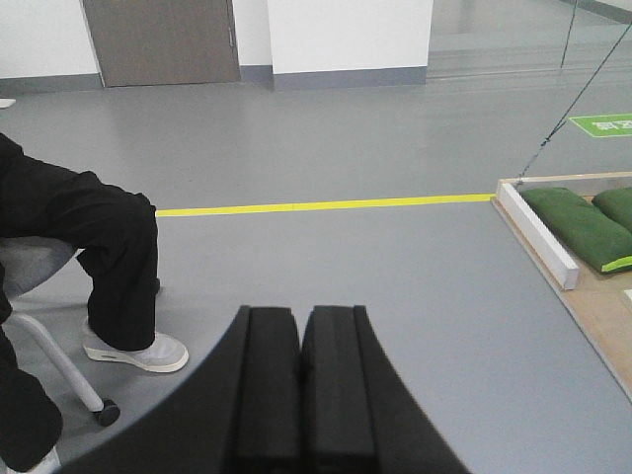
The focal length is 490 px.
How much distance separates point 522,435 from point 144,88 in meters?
3.037

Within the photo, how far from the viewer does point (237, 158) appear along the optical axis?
7.568 ft

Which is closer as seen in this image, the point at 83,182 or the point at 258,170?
the point at 83,182

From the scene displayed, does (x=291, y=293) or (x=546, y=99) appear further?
(x=546, y=99)

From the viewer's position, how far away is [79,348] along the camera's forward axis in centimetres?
133.4

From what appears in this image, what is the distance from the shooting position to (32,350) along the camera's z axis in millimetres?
1338

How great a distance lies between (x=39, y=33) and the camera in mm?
3121

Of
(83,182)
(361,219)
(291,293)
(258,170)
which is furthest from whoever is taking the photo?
(258,170)

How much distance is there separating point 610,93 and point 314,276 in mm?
2266

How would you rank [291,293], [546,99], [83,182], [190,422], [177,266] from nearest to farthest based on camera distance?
[190,422]
[83,182]
[291,293]
[177,266]
[546,99]

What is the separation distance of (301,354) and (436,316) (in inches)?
52.68

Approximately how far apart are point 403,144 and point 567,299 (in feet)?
3.778

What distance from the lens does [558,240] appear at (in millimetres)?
1602

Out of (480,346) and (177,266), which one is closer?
(480,346)

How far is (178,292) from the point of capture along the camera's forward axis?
151.1cm

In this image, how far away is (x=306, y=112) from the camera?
277.8cm

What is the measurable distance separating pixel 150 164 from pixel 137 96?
107.3 centimetres

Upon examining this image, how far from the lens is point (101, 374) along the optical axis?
4.114ft

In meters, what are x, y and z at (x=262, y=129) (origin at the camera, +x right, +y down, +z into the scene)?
(-0.226, -0.459, 2.579)

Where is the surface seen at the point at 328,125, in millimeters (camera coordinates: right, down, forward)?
(123, -482, 2588)

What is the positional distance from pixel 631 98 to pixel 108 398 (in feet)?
9.603

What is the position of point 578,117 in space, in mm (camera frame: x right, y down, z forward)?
(1402, -514, 2528)

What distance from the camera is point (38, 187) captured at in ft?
3.260
